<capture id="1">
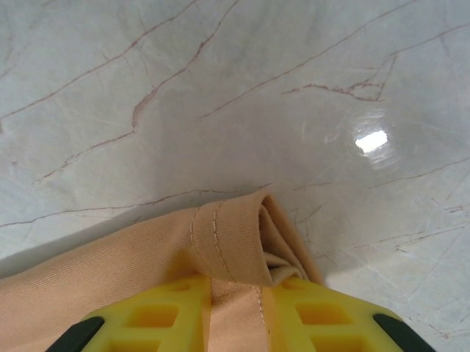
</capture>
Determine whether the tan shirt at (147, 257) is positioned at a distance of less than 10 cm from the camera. Yep.
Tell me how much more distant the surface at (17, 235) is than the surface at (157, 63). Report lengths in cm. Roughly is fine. 3 cm.
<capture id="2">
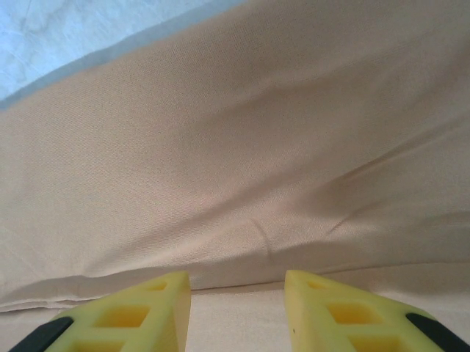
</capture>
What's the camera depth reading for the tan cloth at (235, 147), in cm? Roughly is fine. 11 cm.
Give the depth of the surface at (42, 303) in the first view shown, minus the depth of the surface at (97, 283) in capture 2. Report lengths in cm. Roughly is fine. -7 cm.
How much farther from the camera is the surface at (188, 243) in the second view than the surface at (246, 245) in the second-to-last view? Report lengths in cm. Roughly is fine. 6 cm.
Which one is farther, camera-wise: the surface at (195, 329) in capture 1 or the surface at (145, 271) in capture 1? The surface at (145, 271) in capture 1.
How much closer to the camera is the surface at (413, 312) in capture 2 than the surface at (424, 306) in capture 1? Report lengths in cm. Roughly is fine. 4 cm.
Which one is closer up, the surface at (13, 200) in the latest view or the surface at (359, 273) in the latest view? The surface at (359, 273) in the latest view.
